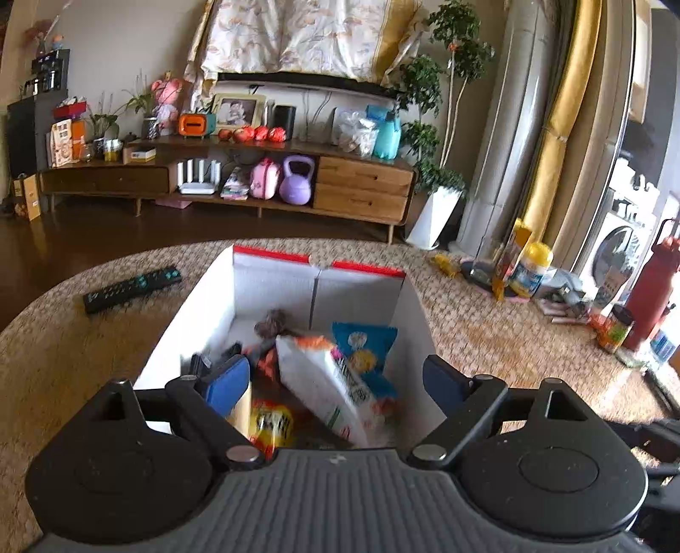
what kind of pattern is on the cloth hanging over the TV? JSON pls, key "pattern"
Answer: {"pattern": "floral"}
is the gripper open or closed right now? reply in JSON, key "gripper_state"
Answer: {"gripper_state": "open"}
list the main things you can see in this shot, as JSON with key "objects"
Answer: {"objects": ["gripper", "open box", "snack packets", "remote control", "table", "kettlebell", "wooden TV cabinet", "potted plant", "curtains", "red bottle", "washing machine"]}
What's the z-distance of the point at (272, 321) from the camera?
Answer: Roughly 36.1 cm
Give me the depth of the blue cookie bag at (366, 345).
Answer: Roughly 30.4 cm
